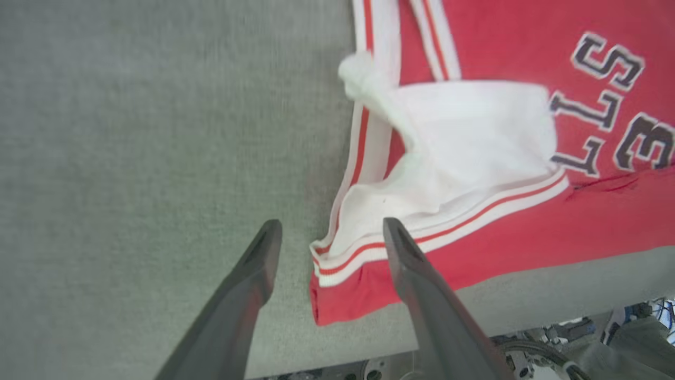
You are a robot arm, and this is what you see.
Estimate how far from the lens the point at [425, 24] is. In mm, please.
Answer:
124
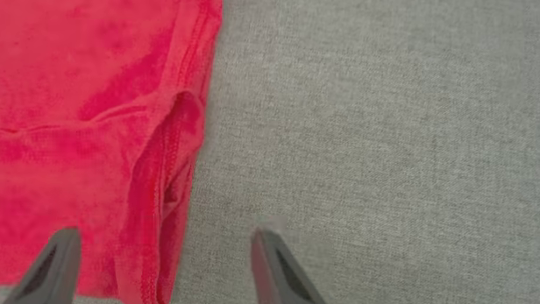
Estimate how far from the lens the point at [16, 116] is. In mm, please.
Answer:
215
